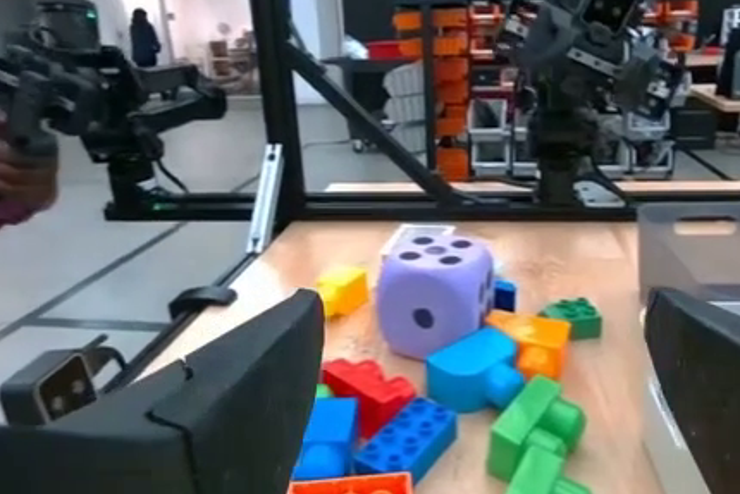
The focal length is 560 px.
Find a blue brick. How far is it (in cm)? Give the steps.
Position in the image: (417, 436)
Endpoints: (387, 425), (430, 467)
Apparent size = sqrt((430 - 387)^2 + (467 - 425)^2) = 60 px
True size: about 3.4 cm
Depth = focal length * true size / apparent size = 560 * 3.4 / 60 = 31.7 cm
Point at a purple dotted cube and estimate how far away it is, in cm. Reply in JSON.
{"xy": [436, 283], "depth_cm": 41.1}
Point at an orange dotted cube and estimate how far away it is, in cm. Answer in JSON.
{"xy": [539, 333], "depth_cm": 41.0}
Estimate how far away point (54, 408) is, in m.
0.350
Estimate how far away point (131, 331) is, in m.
2.180
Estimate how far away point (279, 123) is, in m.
0.722
